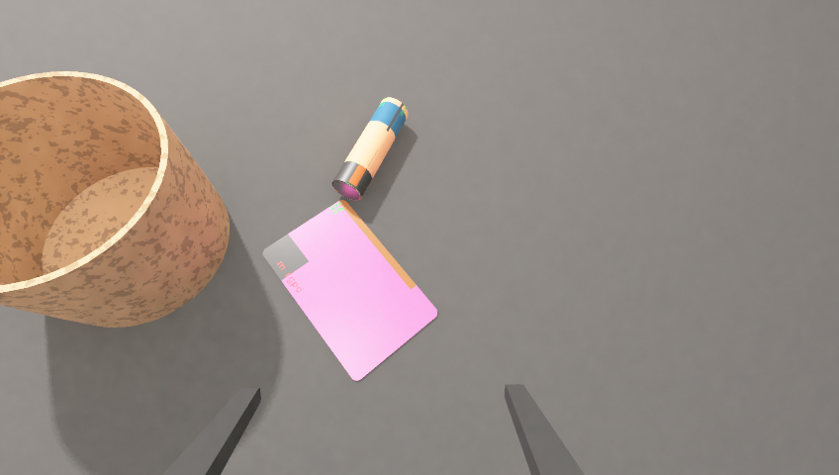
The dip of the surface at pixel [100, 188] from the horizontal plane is 0°.
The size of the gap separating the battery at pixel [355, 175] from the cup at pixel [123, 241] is 6 cm.
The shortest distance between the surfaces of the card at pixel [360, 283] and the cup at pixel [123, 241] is 2 cm.
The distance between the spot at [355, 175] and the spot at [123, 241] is 11 cm.
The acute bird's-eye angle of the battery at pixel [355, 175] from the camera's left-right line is 67°.
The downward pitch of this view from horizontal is 67°.
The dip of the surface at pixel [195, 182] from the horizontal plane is 89°.
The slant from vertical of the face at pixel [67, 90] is 0°.
